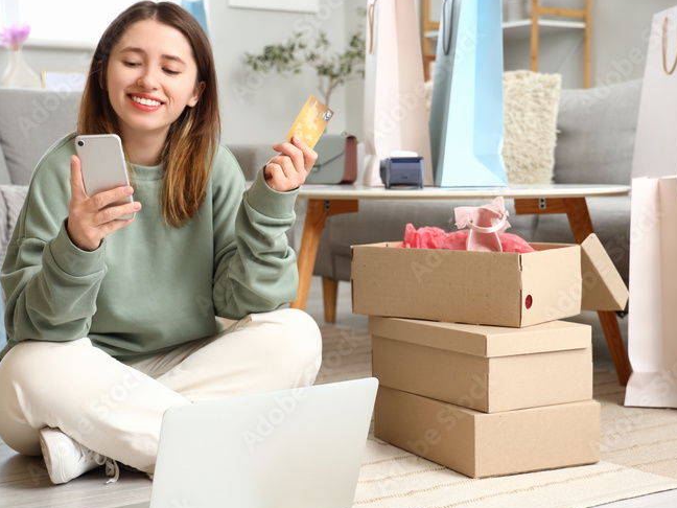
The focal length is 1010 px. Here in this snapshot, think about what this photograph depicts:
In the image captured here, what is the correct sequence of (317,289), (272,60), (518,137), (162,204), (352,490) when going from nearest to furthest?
(352,490), (162,204), (518,137), (317,289), (272,60)

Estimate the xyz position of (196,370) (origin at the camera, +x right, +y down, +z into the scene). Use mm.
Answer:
(-205, 168, 1461)

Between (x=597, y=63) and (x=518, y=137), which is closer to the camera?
(x=518, y=137)

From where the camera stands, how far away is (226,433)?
111 centimetres

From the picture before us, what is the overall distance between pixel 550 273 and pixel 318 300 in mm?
2142

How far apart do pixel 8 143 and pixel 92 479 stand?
2.01 m

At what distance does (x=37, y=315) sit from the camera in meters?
1.35

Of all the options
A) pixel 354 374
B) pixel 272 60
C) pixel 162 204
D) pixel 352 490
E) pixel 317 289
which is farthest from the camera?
pixel 272 60

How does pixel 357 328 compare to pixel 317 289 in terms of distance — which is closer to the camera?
pixel 357 328

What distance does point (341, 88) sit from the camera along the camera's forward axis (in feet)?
17.8

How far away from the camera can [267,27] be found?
5106 millimetres

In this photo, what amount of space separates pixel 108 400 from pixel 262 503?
0.29 metres

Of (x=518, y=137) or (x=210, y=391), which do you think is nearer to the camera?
(x=210, y=391)

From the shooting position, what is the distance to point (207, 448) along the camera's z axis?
110 cm

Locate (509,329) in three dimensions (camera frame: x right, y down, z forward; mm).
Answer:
(251, 111, 1479)

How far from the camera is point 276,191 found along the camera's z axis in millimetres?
1358

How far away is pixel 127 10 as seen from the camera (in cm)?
147

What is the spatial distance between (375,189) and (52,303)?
88 centimetres

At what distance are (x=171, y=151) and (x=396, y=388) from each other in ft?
1.68

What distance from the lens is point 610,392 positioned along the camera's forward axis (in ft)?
6.71

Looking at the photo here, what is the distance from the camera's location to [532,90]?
2.94m

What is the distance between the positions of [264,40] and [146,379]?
3.93 m

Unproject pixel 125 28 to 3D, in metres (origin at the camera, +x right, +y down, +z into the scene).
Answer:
(-0.30, -0.32, 1.44)
